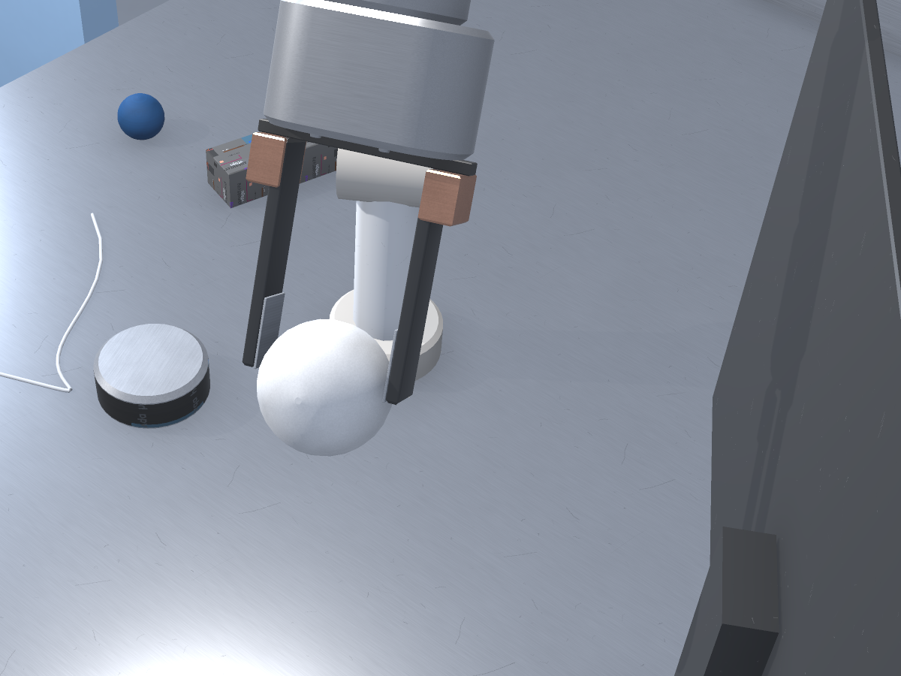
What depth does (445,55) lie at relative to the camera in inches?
24.08

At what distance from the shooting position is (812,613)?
22.08 inches

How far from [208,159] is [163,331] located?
227 mm

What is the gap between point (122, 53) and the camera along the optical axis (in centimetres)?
140.1

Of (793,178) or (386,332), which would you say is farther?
(386,332)

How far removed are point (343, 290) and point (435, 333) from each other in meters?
0.117

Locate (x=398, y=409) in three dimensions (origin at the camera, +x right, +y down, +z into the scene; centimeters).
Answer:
(-4.0, 5.5, 107.5)

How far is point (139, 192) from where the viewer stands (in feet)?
4.081

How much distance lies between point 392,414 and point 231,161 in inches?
11.83

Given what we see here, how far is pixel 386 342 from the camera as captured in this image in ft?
3.536

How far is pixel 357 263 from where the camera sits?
3.428 ft

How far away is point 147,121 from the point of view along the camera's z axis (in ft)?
4.174

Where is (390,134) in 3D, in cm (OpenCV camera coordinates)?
(-2.7, -9.1, 62.0)

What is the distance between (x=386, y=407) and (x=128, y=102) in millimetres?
703

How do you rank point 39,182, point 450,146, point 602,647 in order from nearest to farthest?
point 450,146
point 602,647
point 39,182

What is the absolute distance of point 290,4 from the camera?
2.064 ft

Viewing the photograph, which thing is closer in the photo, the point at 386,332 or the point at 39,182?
the point at 386,332

